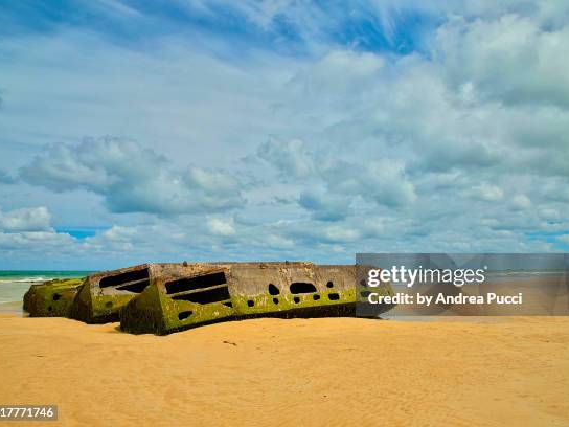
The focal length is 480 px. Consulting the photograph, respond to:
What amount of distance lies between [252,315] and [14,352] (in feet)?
17.1

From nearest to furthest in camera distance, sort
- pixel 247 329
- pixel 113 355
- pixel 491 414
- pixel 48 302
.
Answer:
pixel 491 414
pixel 113 355
pixel 247 329
pixel 48 302

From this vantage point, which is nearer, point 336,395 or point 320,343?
point 336,395

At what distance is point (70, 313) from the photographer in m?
13.9

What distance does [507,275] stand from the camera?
149 feet

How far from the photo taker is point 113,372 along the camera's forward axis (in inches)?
268

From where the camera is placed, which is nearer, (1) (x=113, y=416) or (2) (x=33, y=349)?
(1) (x=113, y=416)

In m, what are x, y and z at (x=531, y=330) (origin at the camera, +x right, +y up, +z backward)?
(5.66, -2.67, -10.83)

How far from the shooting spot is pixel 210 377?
666 cm

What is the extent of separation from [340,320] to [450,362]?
513cm

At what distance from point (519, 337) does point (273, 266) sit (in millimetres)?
6028

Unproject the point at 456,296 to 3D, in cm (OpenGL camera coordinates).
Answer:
(832, -403, -2299)

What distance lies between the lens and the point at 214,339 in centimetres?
957

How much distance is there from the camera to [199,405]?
5.42 metres

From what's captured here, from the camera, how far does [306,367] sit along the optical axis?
720 centimetres

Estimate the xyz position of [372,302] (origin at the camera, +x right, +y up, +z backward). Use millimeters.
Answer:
(2530, -2565, -13666)

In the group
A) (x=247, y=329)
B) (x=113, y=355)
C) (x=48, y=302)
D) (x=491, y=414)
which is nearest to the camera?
(x=491, y=414)

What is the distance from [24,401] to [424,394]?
15.1 ft

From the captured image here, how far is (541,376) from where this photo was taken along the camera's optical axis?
21.6 ft

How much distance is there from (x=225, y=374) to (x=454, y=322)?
8.30 meters

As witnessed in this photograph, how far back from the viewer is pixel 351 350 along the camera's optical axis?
8429mm

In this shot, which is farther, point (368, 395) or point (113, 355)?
point (113, 355)

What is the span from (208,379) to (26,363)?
111 inches
